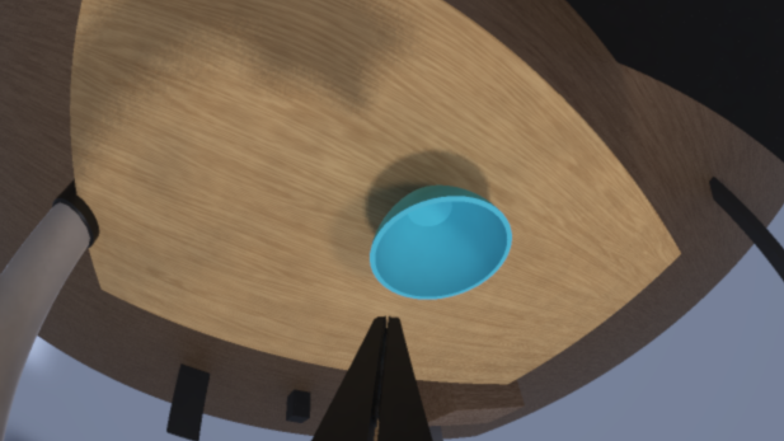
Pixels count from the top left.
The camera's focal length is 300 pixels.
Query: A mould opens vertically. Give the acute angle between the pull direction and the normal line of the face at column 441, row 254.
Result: 59 deg.
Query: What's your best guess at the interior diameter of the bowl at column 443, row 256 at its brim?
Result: 0.117m.
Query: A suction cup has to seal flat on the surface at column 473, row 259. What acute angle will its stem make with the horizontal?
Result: 24 deg.
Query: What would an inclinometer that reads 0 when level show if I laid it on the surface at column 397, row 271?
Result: 68 deg.
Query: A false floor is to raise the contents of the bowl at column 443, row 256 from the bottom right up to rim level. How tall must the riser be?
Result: 0.067m.
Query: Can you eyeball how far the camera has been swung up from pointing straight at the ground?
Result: 40 deg.
